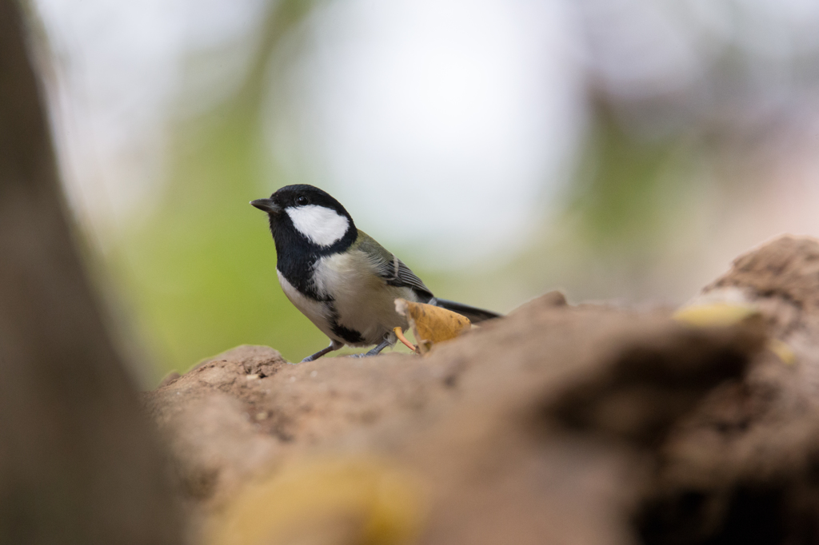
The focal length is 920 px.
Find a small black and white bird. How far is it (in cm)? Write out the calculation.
Location: (341, 271)
Edge pixels: (258, 200), (405, 328)
Size in pixels = √((405 − 258)² + (328 − 200)²) = 195 px
Real size ≈ 8.7 cm
Distance = focal length × real size / size in pixels = 920 × 8.7 / 195 = 41.0 cm
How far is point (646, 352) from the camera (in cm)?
21.7
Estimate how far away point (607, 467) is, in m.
0.216
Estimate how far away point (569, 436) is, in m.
0.219
